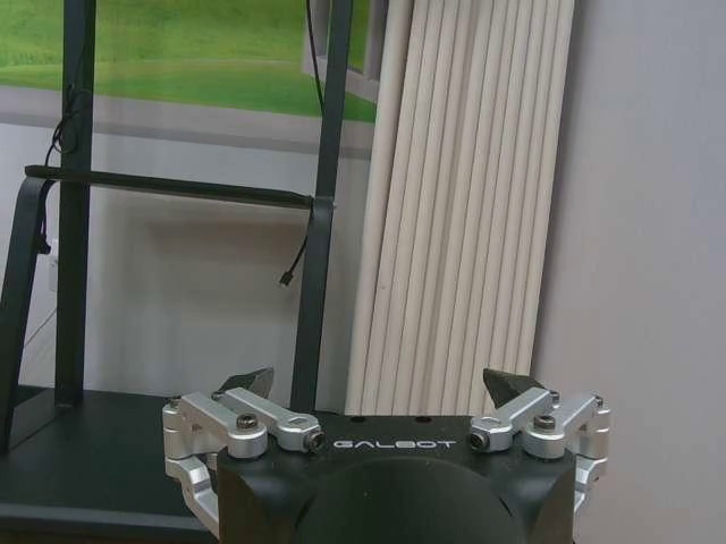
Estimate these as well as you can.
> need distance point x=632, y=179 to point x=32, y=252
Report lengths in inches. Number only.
36.1
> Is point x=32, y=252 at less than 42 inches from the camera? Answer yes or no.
Yes.
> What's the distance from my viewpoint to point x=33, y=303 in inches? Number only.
33.3
